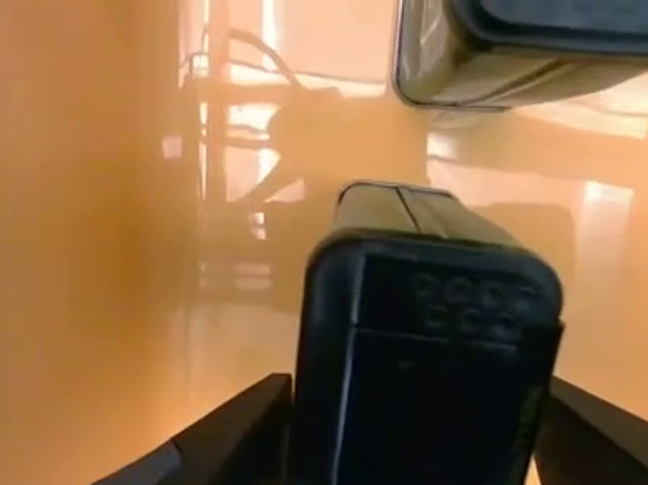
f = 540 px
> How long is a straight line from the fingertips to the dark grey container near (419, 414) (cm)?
It's 2.9 centimeters.
